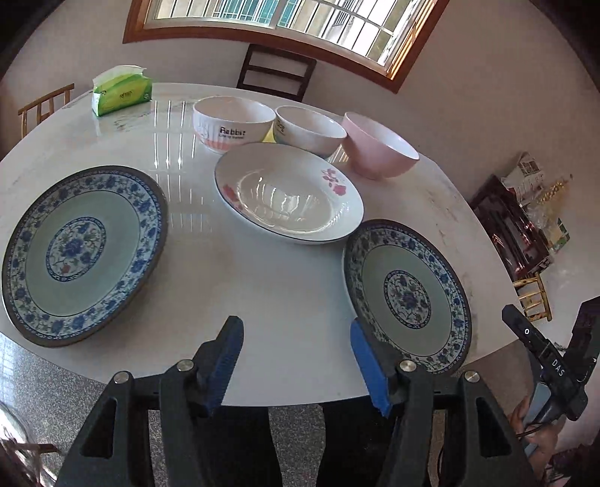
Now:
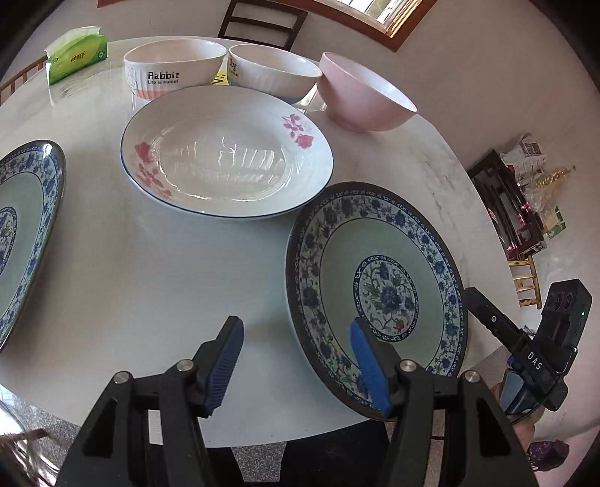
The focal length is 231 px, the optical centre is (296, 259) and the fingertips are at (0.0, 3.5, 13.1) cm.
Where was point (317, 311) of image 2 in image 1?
[364, 303]
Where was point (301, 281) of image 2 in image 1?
[353, 283]
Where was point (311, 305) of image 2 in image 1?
[360, 298]
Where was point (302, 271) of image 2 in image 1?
[352, 277]
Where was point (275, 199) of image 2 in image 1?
[327, 231]
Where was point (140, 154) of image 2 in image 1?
[228, 194]
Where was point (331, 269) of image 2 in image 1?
[368, 277]
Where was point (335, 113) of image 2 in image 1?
[356, 164]
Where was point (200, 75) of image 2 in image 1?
[260, 134]
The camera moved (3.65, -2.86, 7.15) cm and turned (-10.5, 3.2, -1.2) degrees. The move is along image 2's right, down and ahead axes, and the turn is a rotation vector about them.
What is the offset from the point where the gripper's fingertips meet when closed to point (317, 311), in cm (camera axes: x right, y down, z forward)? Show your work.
Same point in image 1: (364, 303)
Lens distortion: small
Without the rotation = (364, 303) rotated by (10.5, -3.2, 1.2) degrees = (349, 261)
Shift in y = 261 − 311 = -50 px
Pixels from centre = 261 − 259 = 2 px
Depth = (focal length × move down − pixels from centre × move ahead) ÷ shift = (231 × (-2.86) − 2 × 7.15) ÷ (-50) = (-660.66 − 14.3) ÷ (-50) = -674.96 ÷ (-50) = 13.5 cm
Right of the camera = (x − centre x) × depth ÷ focal length = (317 − 296) × 13.5 ÷ 231 = 1.2 cm
Down from the camera = (y − centre y) × depth ÷ focal length = (311 − 259) × 13.5 ÷ 231 = 3.0 cm
Offset = (right, down, depth) − fingertips = (1.2, 3.0, 13.5) − (0.0, 3.5, 13.1) = (1.2, -0.5, 0.4) cm
Would closing now pinch that exact spot? maybe
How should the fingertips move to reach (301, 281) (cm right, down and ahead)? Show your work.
Same point in image 1: (353, 283)
Lens distortion: small
Without the rotation = (353, 283) rotated by (10.5, -3.2, 1.2) degrees = (339, 242)
Shift in y = 242 − 281 = -39 px
Pixels from centre = 242 − 259 = -17 px
Depth = (focal length × move down − pixels from centre × move ahead) ÷ shift = (231 × (-2.86) − (-17) × 7.15) ÷ (-39) = (-660.66 − (-121.55)) ÷ (-39) = -539.11 ÷ (-39) = 13.8 cm
Right of the camera = (x − centre x) × depth ÷ focal length = (301 − 296) × 13.8 ÷ 231 = 0.3 cm
Down from the camera = (y − centre y) × depth ÷ focal length = (281 − 259) × 13.8 ÷ 231 = 1.3 cm
Offset = (right, down, depth) − fingertips = (0.3, 1.3, 13.8) − (0.0, 3.5, 13.1) = (0.3, -2.2, 0.7) cm
Would closing now pinch that exact spot? no
